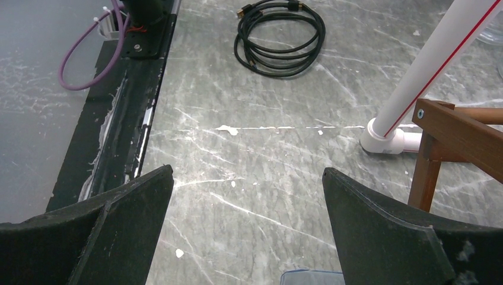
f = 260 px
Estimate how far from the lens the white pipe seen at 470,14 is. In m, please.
0.156 metres.

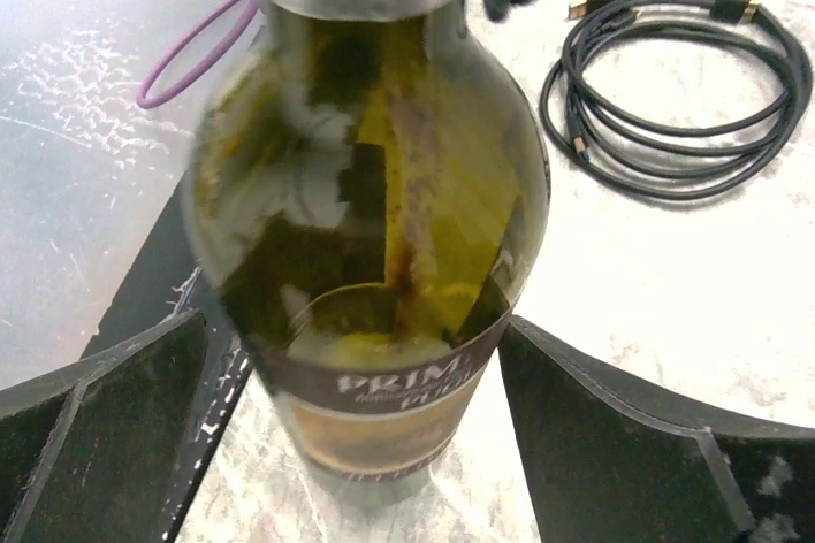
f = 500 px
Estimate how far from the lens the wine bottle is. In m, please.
0.081 metres.

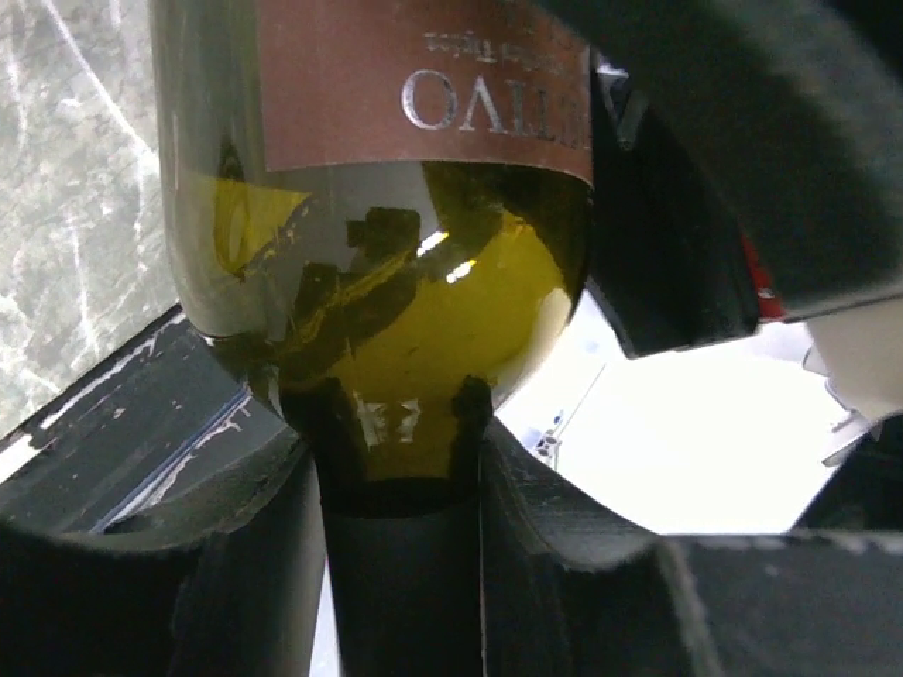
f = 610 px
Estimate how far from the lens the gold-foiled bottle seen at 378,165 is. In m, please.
0.079 metres.

